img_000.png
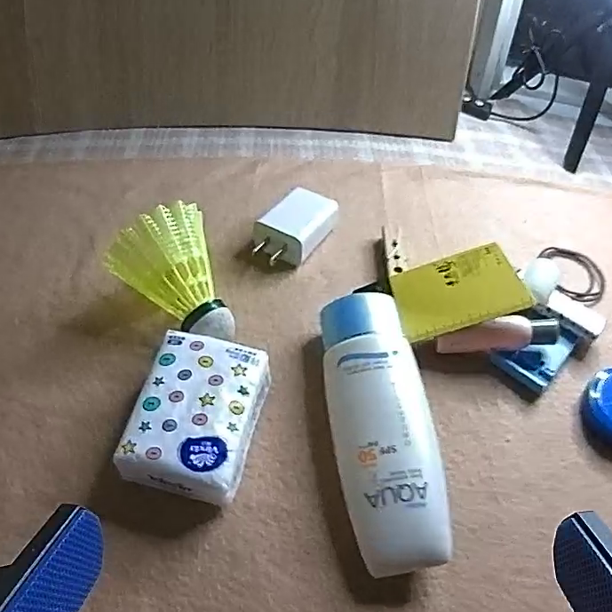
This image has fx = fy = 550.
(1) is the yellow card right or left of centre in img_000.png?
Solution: right
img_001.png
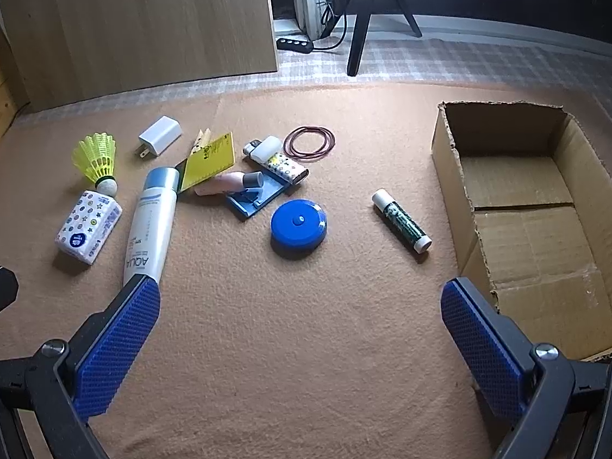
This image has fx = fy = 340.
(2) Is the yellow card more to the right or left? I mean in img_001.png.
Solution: left
